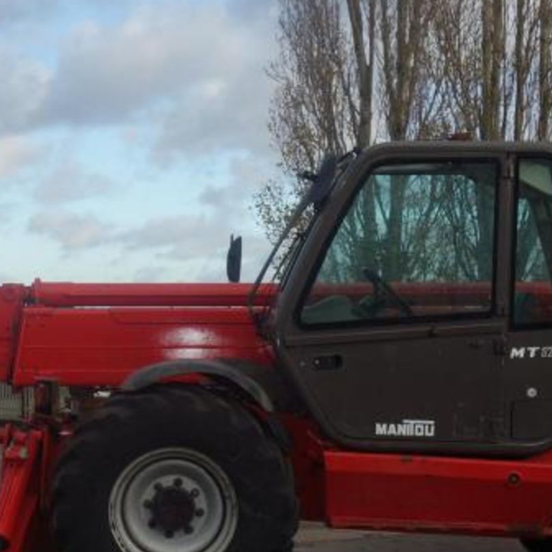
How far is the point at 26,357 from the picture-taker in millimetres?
7323

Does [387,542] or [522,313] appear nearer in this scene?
[522,313]

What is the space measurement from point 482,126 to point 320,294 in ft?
44.0

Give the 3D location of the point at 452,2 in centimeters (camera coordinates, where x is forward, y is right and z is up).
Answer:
(2062, 258, 399)

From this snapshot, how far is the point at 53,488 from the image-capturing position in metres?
6.59

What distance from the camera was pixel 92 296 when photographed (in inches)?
297

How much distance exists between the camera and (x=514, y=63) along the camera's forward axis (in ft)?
64.9

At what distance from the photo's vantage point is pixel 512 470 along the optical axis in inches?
271

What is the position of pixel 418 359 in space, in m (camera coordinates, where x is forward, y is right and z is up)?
(6.95, 0.71, -0.42)

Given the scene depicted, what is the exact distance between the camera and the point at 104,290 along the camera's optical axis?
7.57m

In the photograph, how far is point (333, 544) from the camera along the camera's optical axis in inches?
418

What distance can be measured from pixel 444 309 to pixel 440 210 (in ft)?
1.65

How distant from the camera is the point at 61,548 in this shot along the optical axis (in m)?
6.60

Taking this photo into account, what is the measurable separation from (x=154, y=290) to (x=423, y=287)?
4.99 ft

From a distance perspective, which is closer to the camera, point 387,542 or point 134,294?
point 134,294

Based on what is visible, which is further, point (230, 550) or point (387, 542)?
point (387, 542)

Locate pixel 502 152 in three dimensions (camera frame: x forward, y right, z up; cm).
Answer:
(707, 114, 62)

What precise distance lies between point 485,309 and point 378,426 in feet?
2.61

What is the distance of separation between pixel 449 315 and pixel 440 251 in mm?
327

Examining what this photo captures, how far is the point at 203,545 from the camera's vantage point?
21.6ft

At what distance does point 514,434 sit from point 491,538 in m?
3.10
